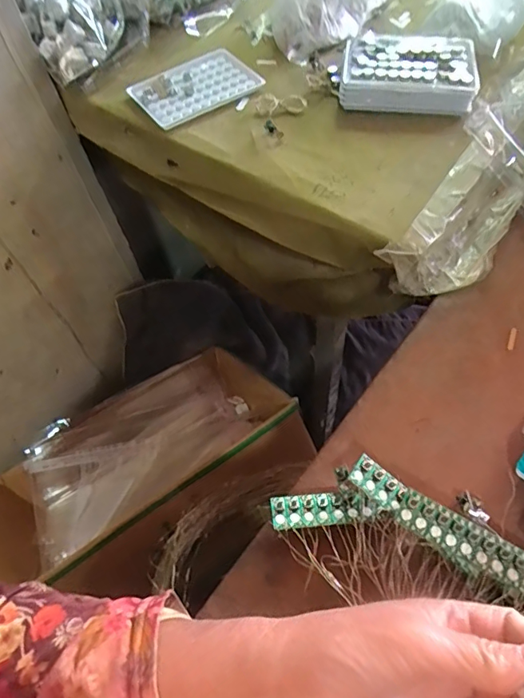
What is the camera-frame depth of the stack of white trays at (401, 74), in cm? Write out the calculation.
Edges: (341, 73), (480, 80)
Actual span across the view ≈ 14.3 cm
Span in pixels = √((480 − 341)² + (80 − 73)²) = 139 px
Focal length ≈ 480 px
Distance from the camera = focal length × actual span ÷ span in pixels = 480 × 14.3 ÷ 139 = 49.4 cm
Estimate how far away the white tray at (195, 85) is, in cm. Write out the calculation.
Edges: (144, 111), (248, 66)
Actual span across the view ≈ 12.8 cm
Span in pixels = √((248 − 144)² + (111 − 66)²) = 113 px
Distance from the camera = focal length × actual span ÷ span in pixels = 480 × 12.8 ÷ 113 = 54.4 cm
